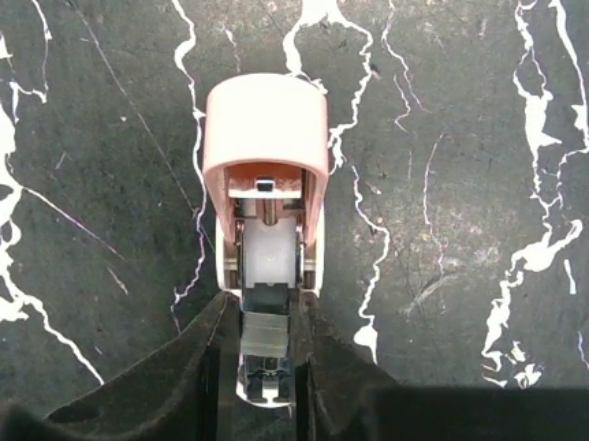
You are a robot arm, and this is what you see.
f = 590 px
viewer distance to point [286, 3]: 158 millimetres.
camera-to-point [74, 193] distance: 169 millimetres.
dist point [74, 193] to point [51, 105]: 25 millimetres.
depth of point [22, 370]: 181 millimetres.
